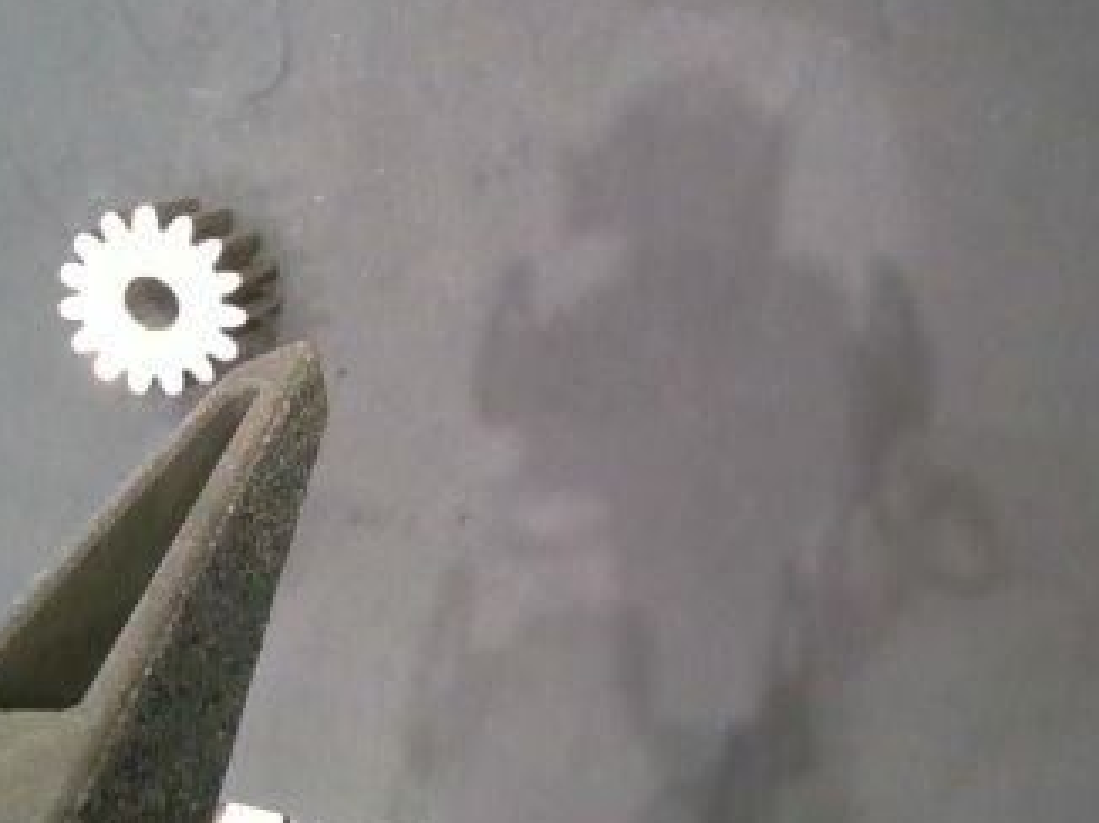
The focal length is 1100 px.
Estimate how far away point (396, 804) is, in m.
0.37
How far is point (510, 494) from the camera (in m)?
0.34
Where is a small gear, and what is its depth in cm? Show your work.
Pixel: (166, 305)
Edges: (91, 352), (232, 232)
Span in the image = √((232 − 91)² + (352 − 232)²) = 185 px
Physical span ≈ 5.1 cm
Depth = focal length × physical span / span in the image = 1100 × 5.1 / 185 = 30.3 cm
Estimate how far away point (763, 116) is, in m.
0.31
